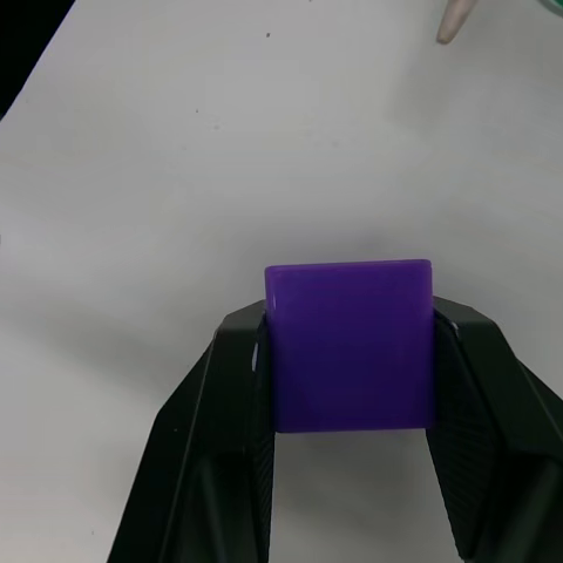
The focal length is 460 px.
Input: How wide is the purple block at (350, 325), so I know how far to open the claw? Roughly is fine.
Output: 3 centimetres
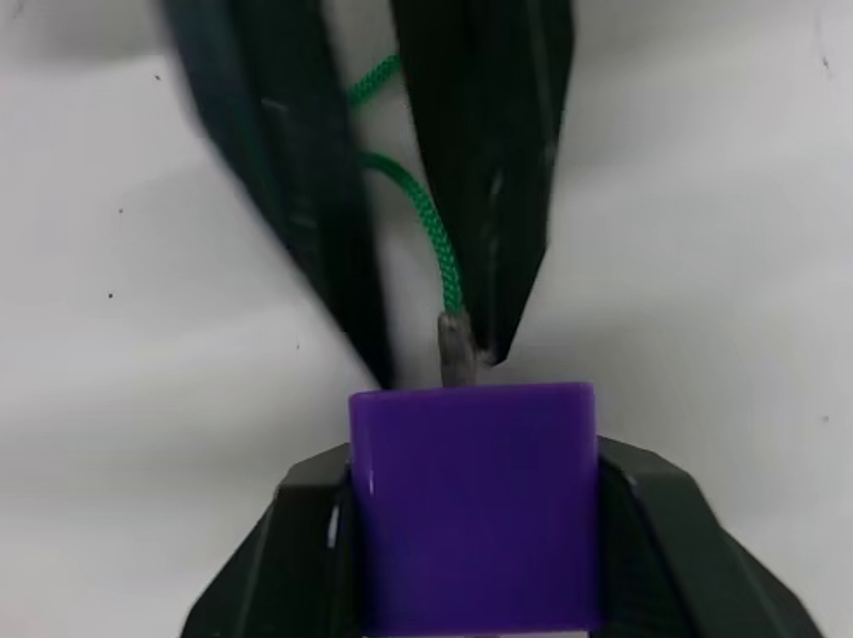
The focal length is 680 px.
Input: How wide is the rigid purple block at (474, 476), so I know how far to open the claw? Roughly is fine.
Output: 3 centimetres
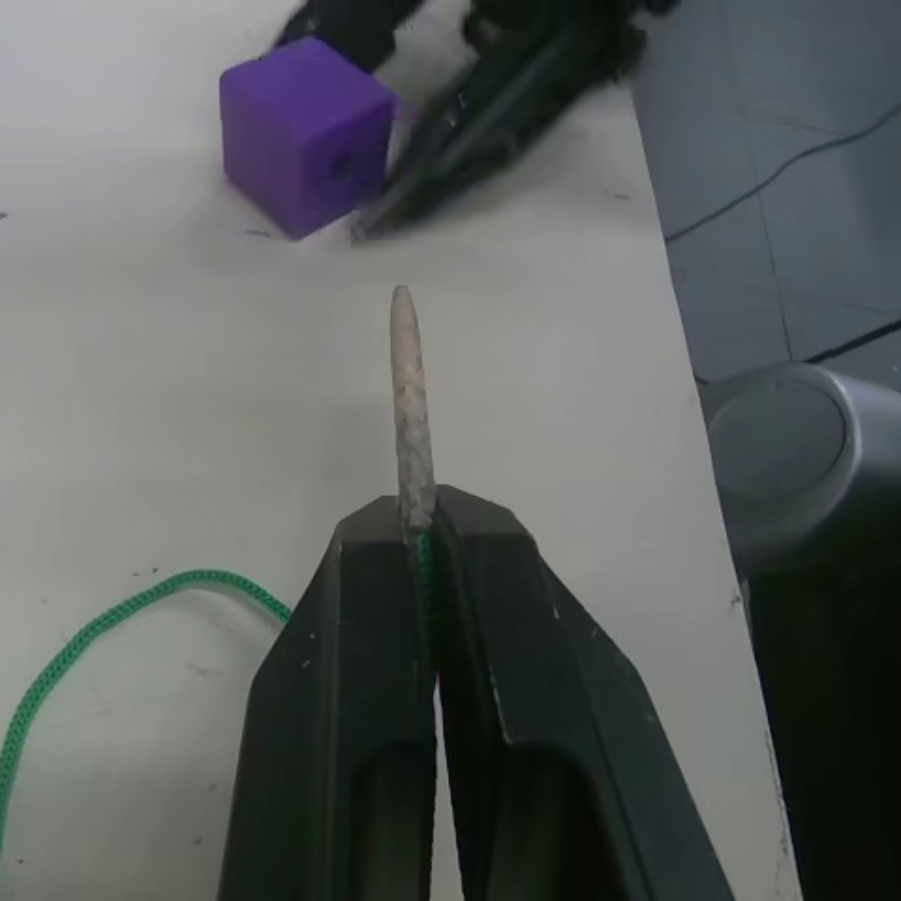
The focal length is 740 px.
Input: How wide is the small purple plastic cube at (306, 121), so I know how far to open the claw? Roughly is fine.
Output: 4 centimetres
